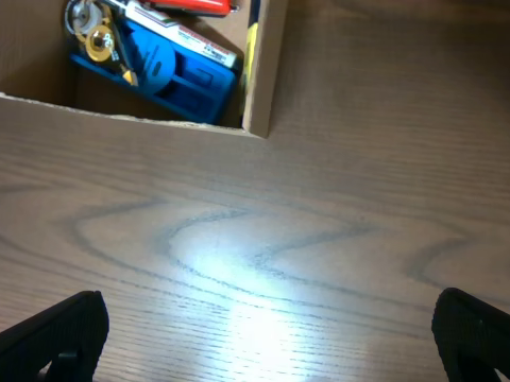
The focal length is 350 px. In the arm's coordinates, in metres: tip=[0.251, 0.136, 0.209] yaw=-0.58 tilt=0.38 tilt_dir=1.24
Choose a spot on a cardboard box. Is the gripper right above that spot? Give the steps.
Cardboard box: pixel (27, 72)
Going straight down, the gripper lands at: (293, 213)
Error right in the image: about -0.204 m
Error up in the image: about 0.115 m
Image right, in the arm's axes = (cos(yaw), sin(yaw)) = (cos(-0.58), sin(-0.58)) = (0.836, -0.548)
Image up, in the arm's axes = (-sin(yaw), cos(yaw)) = (0.548, 0.836)
Move = error right * image right + error up * image up = -0.204 * (0.836, -0.548) + 0.115 * (0.548, 0.836) = (-0.108, 0.208) m
Goal = tip + move = (0.251, 0.136) + (-0.108, 0.208) = (0.143, 0.344) m
Distance to move = sqrt((-0.108)^2 + 0.208^2) = 0.234 m
Lined up (within 0.02 m)? 0.234 >= 0.02, so no
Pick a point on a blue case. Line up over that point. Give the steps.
Blue case: pixel (189, 84)
Going straight down, the gripper lands at: (293, 213)
Error right in the image: about -0.086 m
Error up in the image: about 0.112 m
Image right, in the arm's axes = (cos(yaw), sin(yaw)) = (cos(-0.58), sin(-0.58)) = (0.836, -0.548)
Image up, in the arm's axes = (-sin(yaw), cos(yaw)) = (0.548, 0.836)
Move = error right * image right + error up * image up = -0.086 * (0.836, -0.548) + 0.112 * (0.548, 0.836) = (-0.011, 0.141) m
Goal = tip + move = (0.251, 0.136) + (-0.011, 0.141) = (0.240, 0.277) m
Distance to move = sqrt((-0.011)^2 + 0.141^2) = 0.141 m
Lined up already (within 0.02 m)? 0.141 >= 0.02, so no
